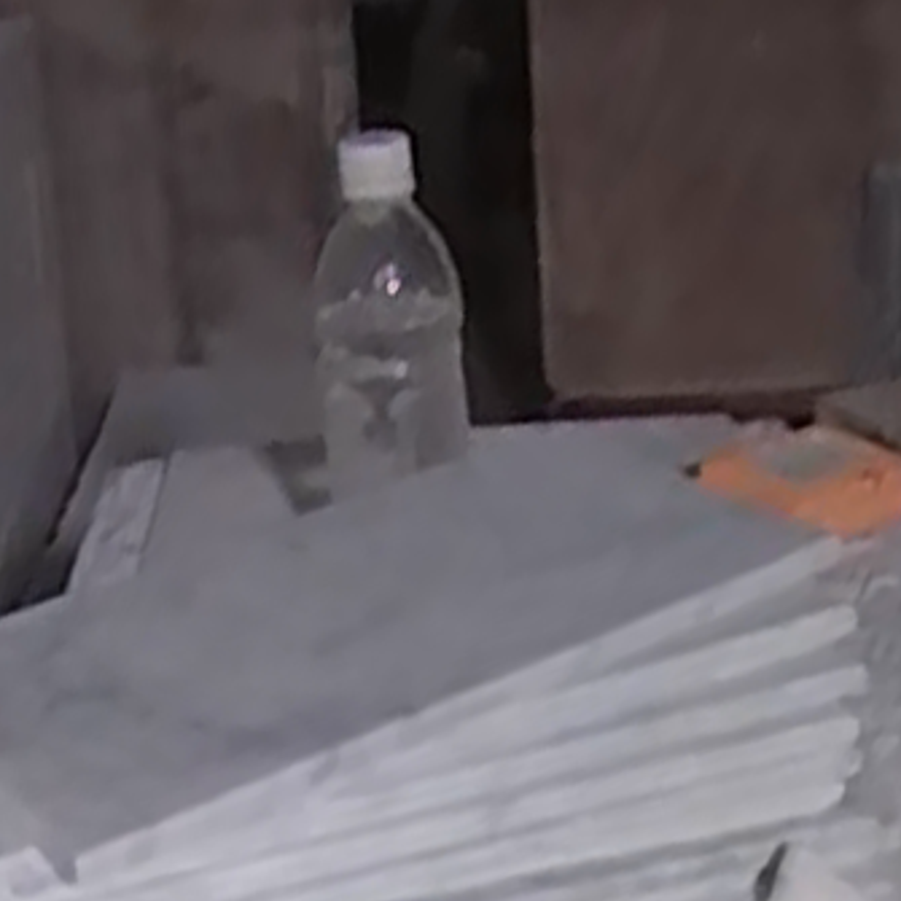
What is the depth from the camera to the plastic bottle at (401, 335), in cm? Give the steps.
Edges: (371, 127), (401, 476)
Physical size parallel to the image plane ≈ 15.0 cm
Apparent size = sqrt((401 - 371)^2 + (476 - 127)^2) = 350 px
Focal length ≈ 1950 px
Distance from the camera = focal length * physical size / apparent size = 1950 * 15.0 / 350 = 83.6 cm
